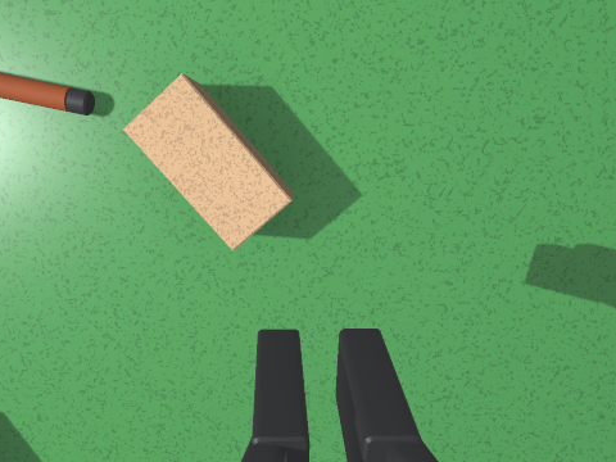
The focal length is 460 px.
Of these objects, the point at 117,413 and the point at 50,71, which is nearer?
the point at 50,71

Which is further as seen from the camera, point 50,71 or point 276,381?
point 50,71

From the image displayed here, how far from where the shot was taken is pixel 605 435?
253 mm

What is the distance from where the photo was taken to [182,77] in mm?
175

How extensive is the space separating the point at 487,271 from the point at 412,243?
0.040 metres

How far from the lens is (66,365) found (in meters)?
0.236

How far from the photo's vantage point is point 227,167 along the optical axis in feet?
0.599

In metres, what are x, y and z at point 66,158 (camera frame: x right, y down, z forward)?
(-0.118, -0.036, 0.215)

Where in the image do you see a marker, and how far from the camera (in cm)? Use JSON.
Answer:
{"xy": [1, 85], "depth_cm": 19.7}

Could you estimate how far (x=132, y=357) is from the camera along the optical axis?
0.237m

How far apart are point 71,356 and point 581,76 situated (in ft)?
0.942

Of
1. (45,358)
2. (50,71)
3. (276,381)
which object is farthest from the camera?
(45,358)

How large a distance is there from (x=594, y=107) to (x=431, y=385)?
0.512 feet

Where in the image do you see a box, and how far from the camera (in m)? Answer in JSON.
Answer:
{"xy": [209, 161], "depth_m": 0.182}

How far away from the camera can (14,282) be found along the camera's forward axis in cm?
22.7

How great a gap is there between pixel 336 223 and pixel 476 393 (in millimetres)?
118

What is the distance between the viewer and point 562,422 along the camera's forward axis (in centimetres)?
25.1

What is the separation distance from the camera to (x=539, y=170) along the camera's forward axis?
8.83 inches

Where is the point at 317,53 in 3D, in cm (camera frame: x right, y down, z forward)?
(0.4, -8.2, 21.0)
